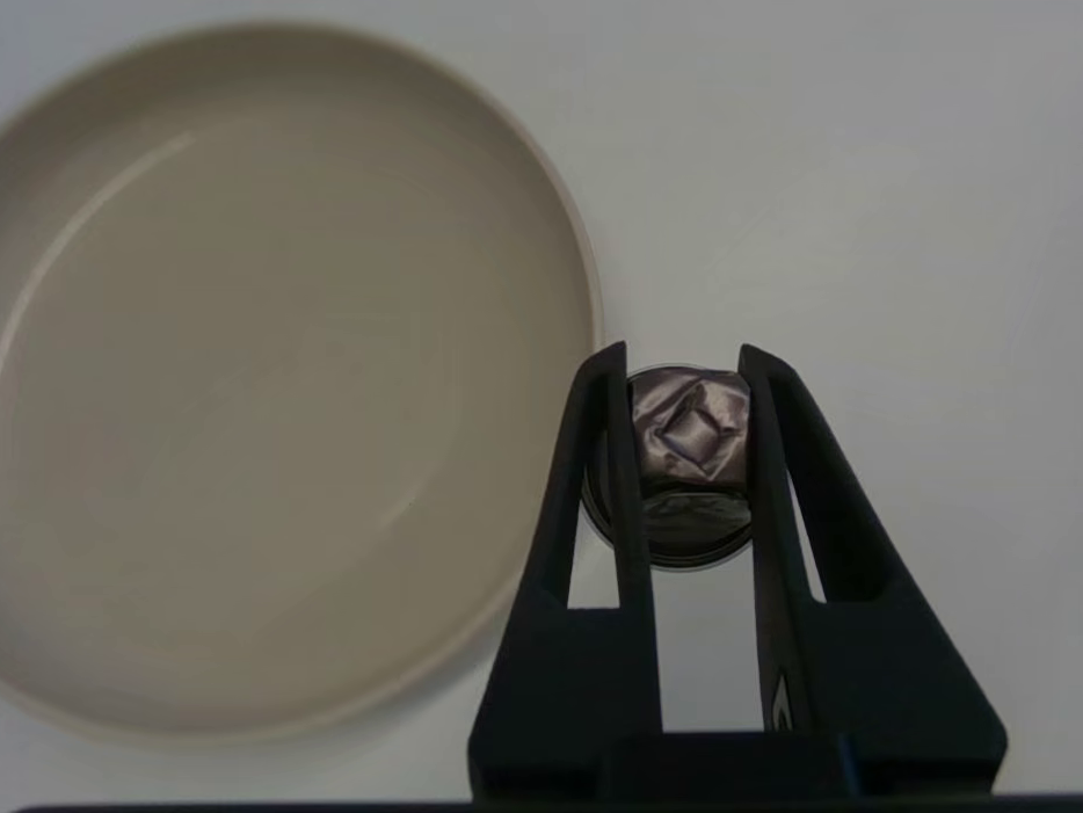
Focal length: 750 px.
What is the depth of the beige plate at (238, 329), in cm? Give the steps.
True span ~ 21.3 cm
Edge pixels: (237, 28), (237, 737)
Span in the image = 737 - 28 = 709 px
Depth = focal length * true span / span in the image = 750 * 21.3 / 709 = 22.5 cm
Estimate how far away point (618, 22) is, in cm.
26.4
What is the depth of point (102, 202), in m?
0.24
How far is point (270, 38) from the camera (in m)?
0.24
